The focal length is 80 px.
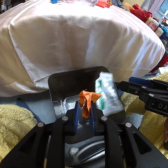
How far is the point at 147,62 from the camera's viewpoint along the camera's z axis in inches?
10.87

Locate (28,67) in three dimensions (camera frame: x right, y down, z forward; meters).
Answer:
(-0.146, -0.042, 0.170)

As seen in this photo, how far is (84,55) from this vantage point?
0.195 metres

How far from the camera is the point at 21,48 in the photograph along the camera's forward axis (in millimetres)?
115

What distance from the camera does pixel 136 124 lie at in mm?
436

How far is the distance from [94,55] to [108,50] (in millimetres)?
41

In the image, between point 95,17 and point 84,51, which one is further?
point 84,51

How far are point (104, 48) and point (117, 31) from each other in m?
0.059

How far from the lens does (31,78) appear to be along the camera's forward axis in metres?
0.203

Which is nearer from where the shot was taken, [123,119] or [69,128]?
[69,128]

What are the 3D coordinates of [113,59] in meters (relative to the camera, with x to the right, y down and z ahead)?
(0.094, -0.078, 0.235)

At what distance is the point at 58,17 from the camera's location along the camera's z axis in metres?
0.094

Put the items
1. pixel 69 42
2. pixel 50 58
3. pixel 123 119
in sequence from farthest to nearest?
pixel 123 119
pixel 50 58
pixel 69 42

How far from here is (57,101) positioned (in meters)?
0.189

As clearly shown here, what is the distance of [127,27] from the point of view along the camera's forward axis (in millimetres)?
131

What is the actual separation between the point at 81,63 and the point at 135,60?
206 mm

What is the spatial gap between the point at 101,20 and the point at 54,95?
0.203m
